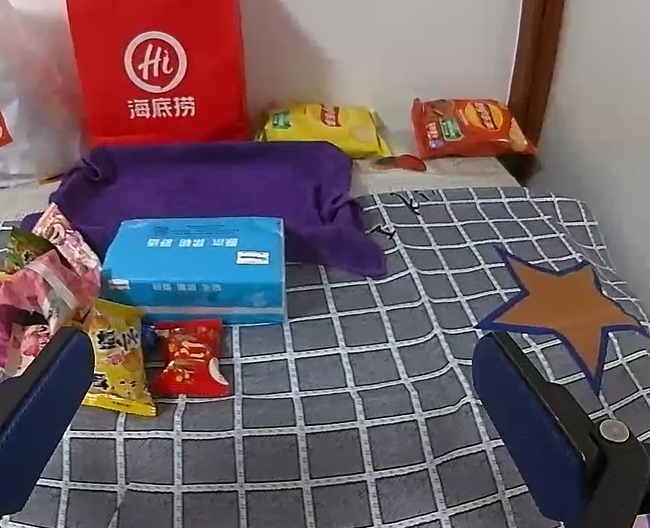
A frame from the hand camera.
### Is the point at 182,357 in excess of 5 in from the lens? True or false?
true

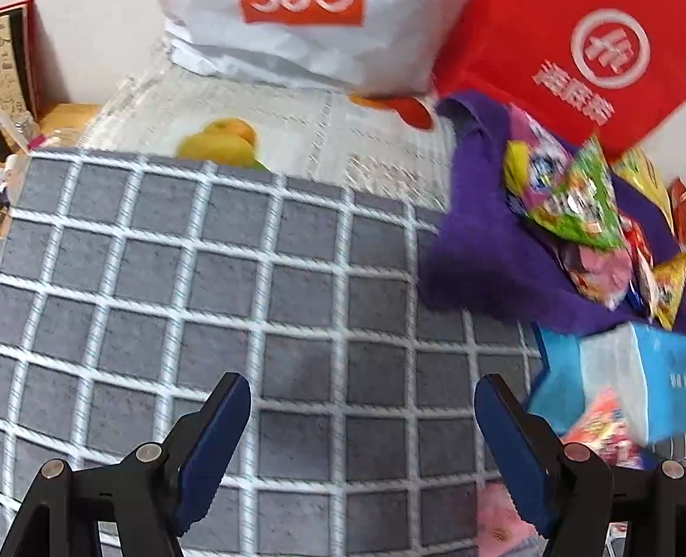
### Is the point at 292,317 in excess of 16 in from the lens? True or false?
false

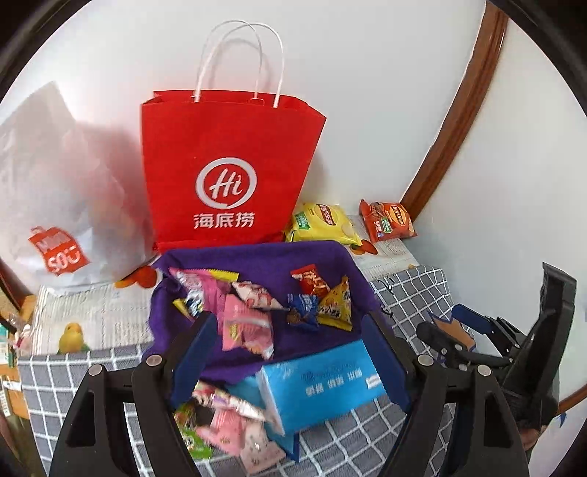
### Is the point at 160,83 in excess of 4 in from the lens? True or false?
true

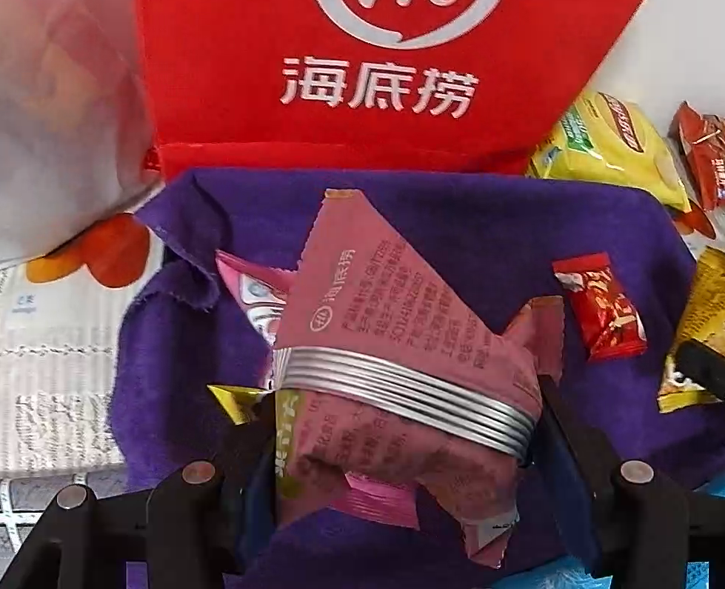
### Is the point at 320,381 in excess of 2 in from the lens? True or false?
true

